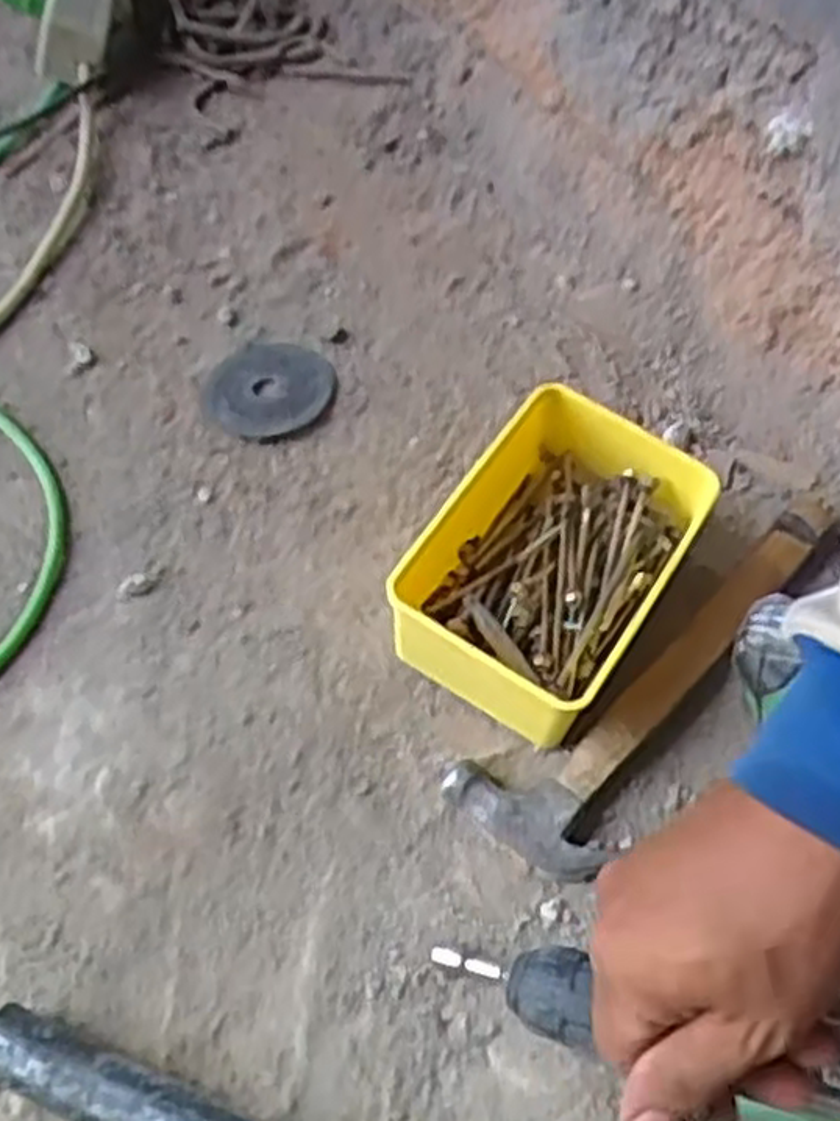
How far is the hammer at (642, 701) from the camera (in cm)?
57.6
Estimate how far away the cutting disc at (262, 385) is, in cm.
67.0
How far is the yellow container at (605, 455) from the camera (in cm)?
57.2
